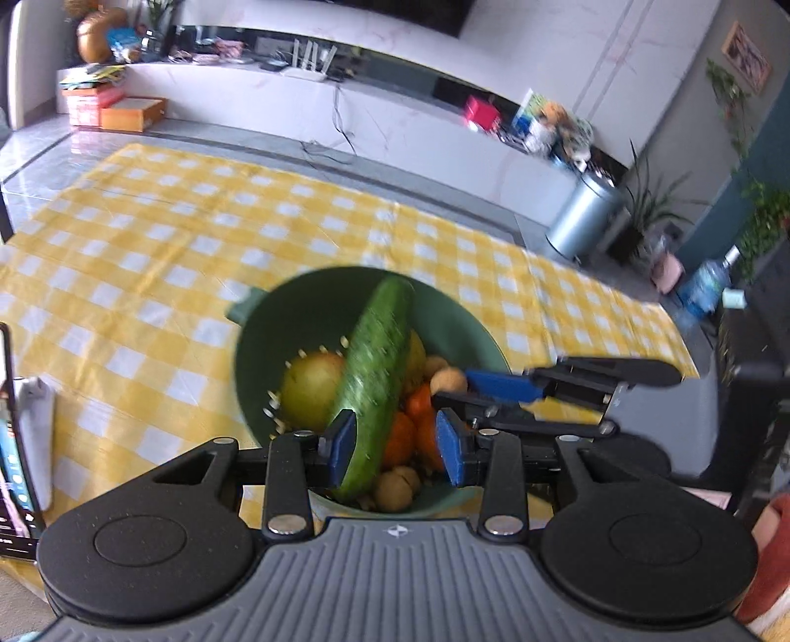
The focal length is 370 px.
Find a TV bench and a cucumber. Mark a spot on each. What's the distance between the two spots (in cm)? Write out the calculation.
TV bench: pixel (395, 114), depth ≈ 142.0 cm
Cucumber: pixel (377, 375), depth ≈ 21.5 cm
Offset across the image ≈ 97.2 cm
Depth offset = 142.0 - 21.5 = 120.5 cm
Total distance = √(offset across the image² + depth offset²) = √(97.2² + 120.5²) = 154.8 cm
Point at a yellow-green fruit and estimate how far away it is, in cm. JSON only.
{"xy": [308, 390], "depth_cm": 23.6}
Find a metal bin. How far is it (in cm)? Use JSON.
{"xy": [585, 217], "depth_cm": 145.6}
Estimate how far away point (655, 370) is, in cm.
18.2
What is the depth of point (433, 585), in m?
0.046
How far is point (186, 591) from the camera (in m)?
0.038
